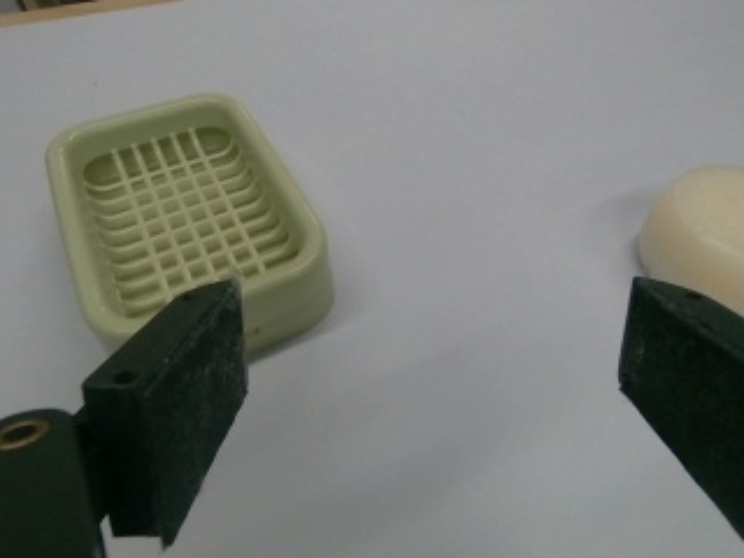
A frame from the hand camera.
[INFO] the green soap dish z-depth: 21.2 centimetres
